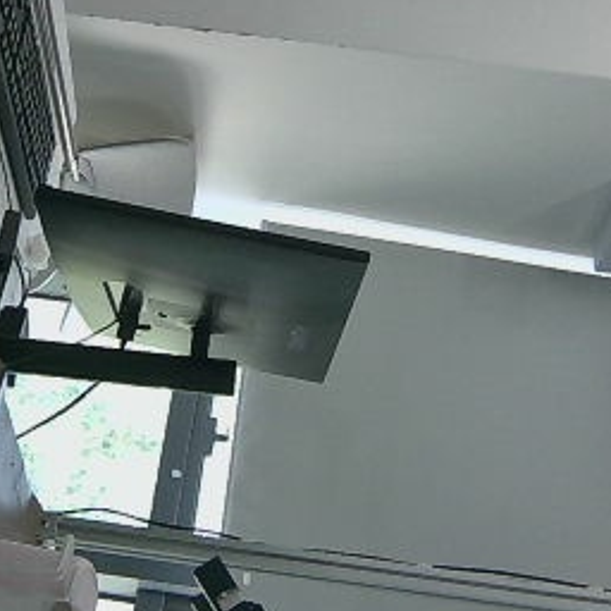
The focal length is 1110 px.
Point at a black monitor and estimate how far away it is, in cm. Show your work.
Location: (204, 292)
Endpoints: (67, 284), (338, 340)
Span in pixels = sqrt((338 - 67)**2 + (340 - 284)**2) = 277 px
True span ~ 30.8 cm
Depth = focal length * true span / span in pixels = 1110 * 30.8 / 277 = 123.4 cm
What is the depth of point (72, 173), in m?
1.801
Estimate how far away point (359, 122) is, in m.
2.563
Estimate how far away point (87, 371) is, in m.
1.236
